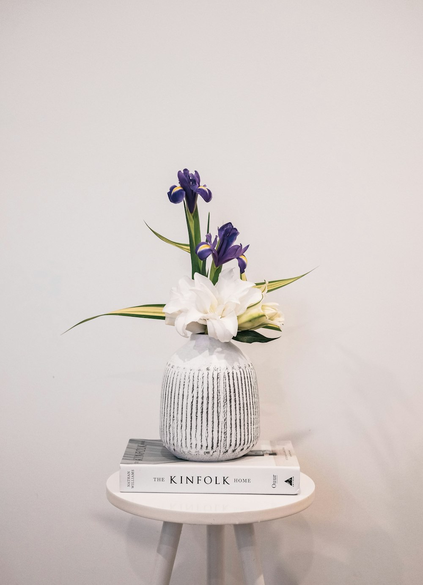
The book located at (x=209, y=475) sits 46.0 inches from the camera.
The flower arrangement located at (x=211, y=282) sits 48.1 inches from the camera.
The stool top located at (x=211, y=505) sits 44.2 inches from the camera.
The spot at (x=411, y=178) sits 58.2 inches from the camera.
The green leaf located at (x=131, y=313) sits 49.8 inches from the camera.
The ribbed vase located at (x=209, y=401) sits 46.8 inches from the camera.
